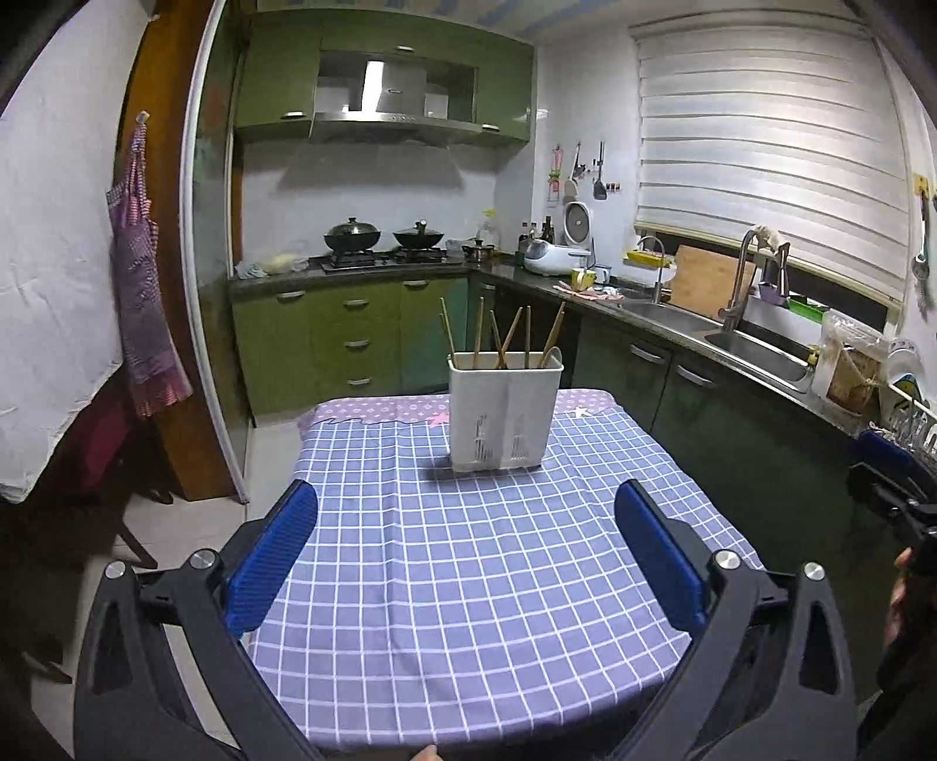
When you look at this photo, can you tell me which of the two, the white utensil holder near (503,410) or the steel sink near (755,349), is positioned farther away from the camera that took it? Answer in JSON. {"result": "steel sink"}
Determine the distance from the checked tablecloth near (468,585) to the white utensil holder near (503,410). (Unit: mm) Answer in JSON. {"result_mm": 223}
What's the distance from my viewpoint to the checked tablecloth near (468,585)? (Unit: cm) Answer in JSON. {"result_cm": 33}
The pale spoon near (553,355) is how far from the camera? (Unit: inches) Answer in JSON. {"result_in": 19}
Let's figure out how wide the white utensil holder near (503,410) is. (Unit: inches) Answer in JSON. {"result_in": 5}
